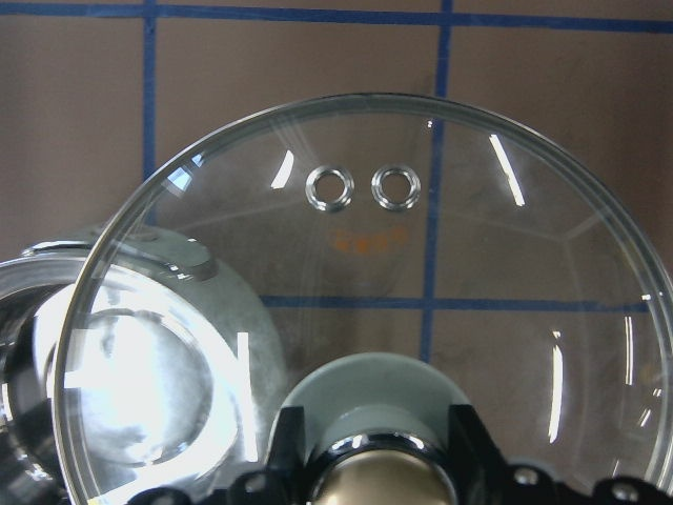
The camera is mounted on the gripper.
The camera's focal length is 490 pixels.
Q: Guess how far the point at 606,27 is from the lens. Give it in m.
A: 0.396 m
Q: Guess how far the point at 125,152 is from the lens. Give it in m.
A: 0.401 m
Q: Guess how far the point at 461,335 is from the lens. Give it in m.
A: 0.429 m
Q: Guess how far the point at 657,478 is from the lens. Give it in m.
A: 0.199 m
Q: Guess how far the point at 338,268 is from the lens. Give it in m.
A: 0.396 m
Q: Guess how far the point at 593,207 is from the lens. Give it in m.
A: 0.190 m
